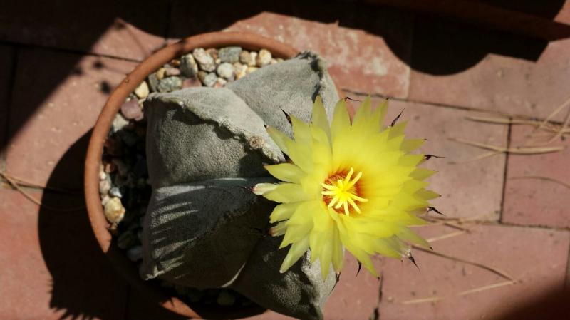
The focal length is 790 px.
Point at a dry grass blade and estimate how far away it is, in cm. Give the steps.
Position in the image: (511, 149)
Edges: (449, 139), (563, 149)
Apparent span = √((563 − 449)² + (149 − 139)²) = 114 px
Real span ≈ 8.6 cm
Distance from the camera = focal length × real span / apparent span = 790 × 8.6 / 114 = 59.6 cm
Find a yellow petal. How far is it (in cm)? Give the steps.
Position in the image: (287, 193)
Edges: (263, 194), (308, 194)
Apparent span = 308 − 263 = 45 px
Real span ≈ 1.6 cm
Distance from the camera = focal length × real span / apparent span = 790 × 1.6 / 45 = 28.1 cm
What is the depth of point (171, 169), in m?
0.358
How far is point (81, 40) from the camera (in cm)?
51.0
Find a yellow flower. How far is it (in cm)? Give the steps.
Position in the image: (346, 188)
Edges: (281, 271), (403, 122)
Apparent span = √((403 − 281)² + (271 − 122)²) = 193 px
Real span ≈ 6.9 cm
Distance from the camera = focal length × real span / apparent span = 790 × 6.9 / 193 = 28.2 cm
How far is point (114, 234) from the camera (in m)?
0.440
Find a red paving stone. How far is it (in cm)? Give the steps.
Position in the image: (463, 173)
Edges: (417, 103), (497, 219)
Apparent span = √((497 − 417)² + (219 − 103)²) = 141 px
Real span ≈ 10.3 cm
Distance from the camera = focal length × real span / apparent span = 790 × 10.3 / 141 = 57.7 cm
